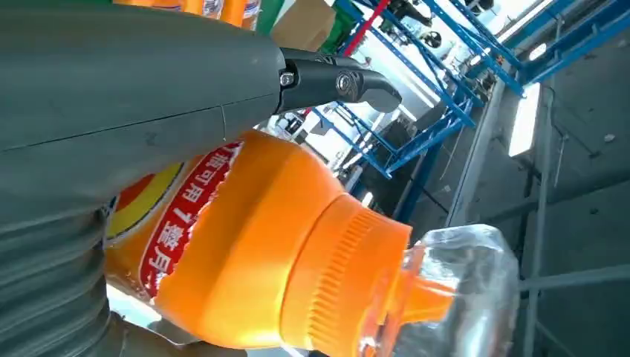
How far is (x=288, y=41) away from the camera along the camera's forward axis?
88.4cm

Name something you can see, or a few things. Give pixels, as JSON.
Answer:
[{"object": "label", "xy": [186, 216]}]
